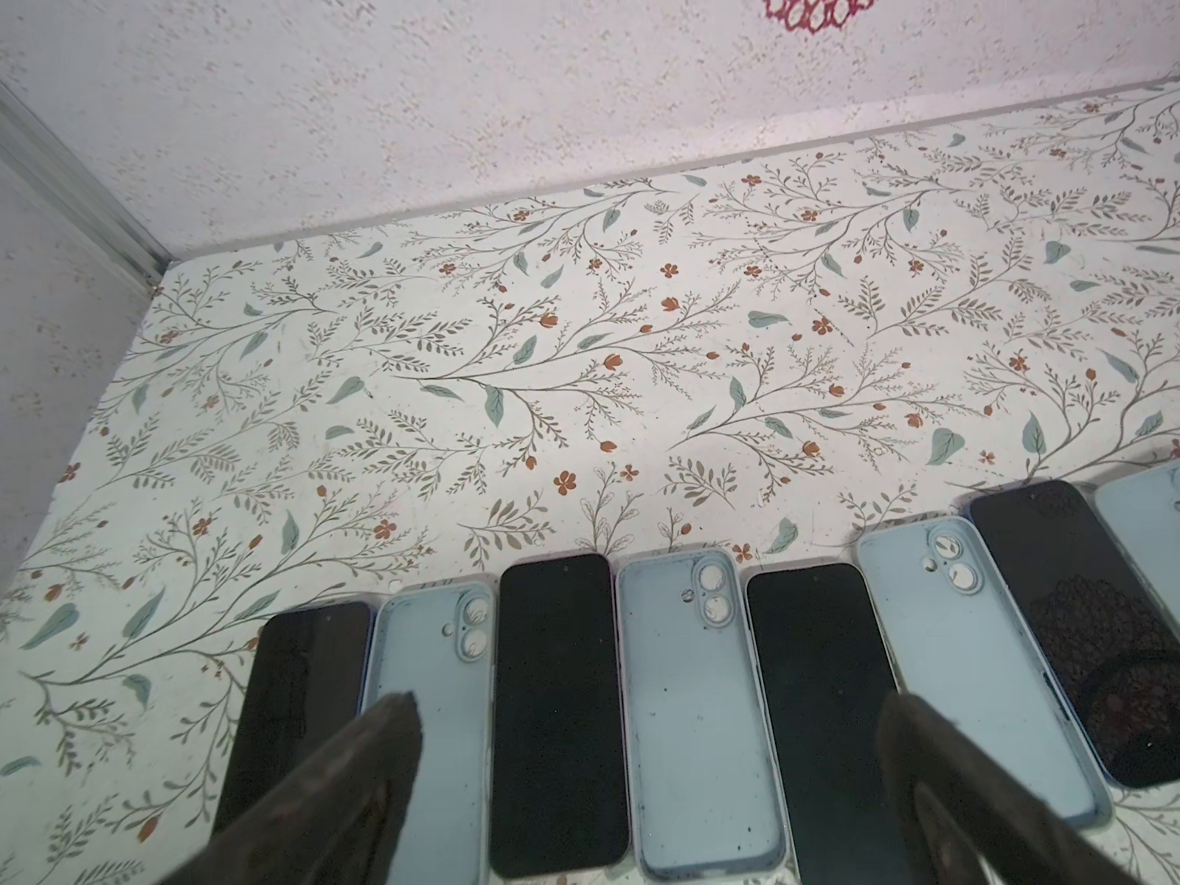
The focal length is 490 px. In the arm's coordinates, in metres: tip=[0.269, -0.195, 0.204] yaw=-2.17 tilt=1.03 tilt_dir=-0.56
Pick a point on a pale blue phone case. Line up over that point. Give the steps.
Pale blue phone case: pixel (708, 818)
Going straight down, the gripper lands at: (668, 756)
Gap right in the picture ≈ 0.020 m
Gap up in the picture ≈ -0.025 m
Picture right, in the arm's axes = (cos(yaw), sin(yaw)) = (cos(-2.17), sin(-2.17)) = (-0.564, -0.826)
Picture up, in the arm's axes = (-sin(yaw), cos(yaw)) = (0.826, -0.564)
Move = gap right * picture right + gap up * picture up = 0.020 * (-0.564, -0.826) + (-0.025) * (0.826, -0.564) = (-0.032, -0.002) m
Target = tip + move = (0.269, -0.195) + (-0.032, -0.002) = (0.237, -0.197) m
Length of the move = sqrt((-0.032)^2 + (-0.002)^2) = 0.032 m
Already lined up (within 0.02 m)? 0.032 >= 0.02, so no
